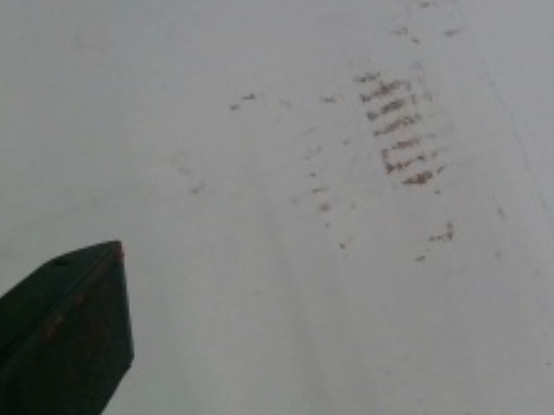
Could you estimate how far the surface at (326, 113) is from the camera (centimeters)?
About 30.5 cm
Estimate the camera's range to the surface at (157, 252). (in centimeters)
About 28.5 cm
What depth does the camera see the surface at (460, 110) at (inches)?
About 11.9 in
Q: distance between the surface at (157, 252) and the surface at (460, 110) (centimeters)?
About 18.5 cm
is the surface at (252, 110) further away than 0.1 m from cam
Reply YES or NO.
YES
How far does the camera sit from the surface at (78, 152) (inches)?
About 11.9 in
